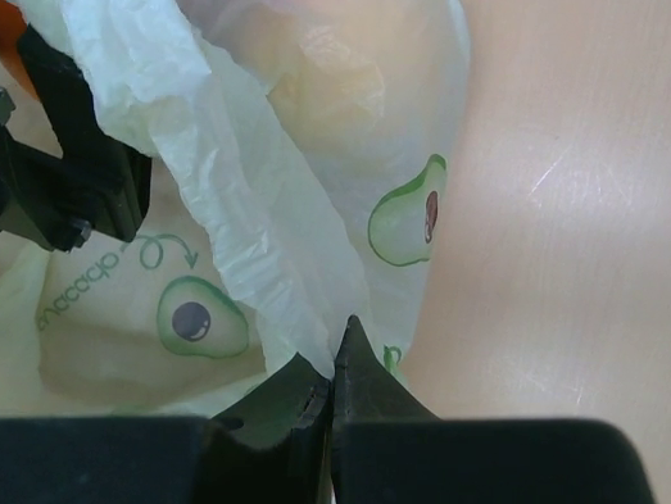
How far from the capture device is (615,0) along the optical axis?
0.23 metres

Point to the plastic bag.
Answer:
(267, 208)

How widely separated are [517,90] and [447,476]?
242 mm

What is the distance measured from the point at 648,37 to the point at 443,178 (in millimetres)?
113

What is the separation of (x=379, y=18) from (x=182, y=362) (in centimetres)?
20.1

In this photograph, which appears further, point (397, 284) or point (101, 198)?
point (397, 284)

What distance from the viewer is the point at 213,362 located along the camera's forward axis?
0.873 ft

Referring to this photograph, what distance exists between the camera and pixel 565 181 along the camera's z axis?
0.24m

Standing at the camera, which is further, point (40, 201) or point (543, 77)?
point (543, 77)

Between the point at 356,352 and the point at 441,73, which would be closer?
the point at 356,352

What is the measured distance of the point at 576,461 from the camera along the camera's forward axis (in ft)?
0.10

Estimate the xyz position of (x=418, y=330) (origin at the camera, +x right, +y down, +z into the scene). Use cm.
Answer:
(4.3, 4.0, 26.0)

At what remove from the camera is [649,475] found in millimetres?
244

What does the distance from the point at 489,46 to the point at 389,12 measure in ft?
0.17

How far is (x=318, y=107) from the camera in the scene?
24.6cm

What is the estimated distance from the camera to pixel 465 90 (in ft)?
0.79

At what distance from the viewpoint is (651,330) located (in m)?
0.24

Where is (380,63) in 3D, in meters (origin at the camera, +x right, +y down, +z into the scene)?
(0.022, -0.090, 0.244)
